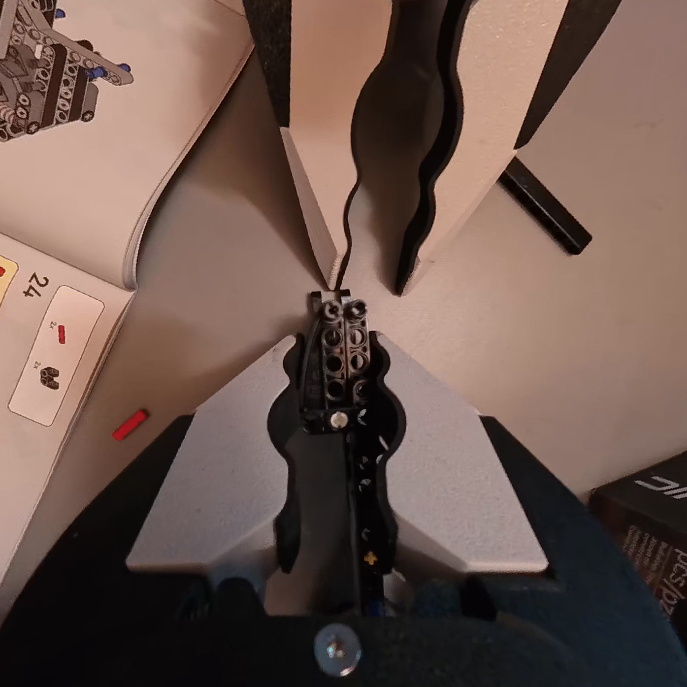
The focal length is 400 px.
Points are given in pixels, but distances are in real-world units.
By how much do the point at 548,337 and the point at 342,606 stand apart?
0.504ft

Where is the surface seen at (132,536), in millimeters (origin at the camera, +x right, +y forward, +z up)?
(-36, 64, -33)

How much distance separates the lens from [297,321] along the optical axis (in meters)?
0.170

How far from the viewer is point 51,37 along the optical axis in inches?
5.81

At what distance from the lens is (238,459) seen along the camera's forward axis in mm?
80

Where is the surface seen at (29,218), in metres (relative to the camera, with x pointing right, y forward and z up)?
(-0.111, 0.142, 0.043)

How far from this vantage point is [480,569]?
0.061 m

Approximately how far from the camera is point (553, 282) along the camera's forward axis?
0.184 metres

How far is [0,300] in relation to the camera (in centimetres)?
15.1

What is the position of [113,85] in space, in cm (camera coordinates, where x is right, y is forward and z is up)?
(-8.4, 14.9, 9.2)

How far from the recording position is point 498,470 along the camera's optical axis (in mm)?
78

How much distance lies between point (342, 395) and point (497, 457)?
2.07 inches

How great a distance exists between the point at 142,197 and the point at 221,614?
0.451 feet

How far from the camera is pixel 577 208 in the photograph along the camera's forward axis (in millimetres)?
186

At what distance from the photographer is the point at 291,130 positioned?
0.121m

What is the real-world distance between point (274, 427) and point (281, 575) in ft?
0.368

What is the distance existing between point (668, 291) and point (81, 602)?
9.52 inches
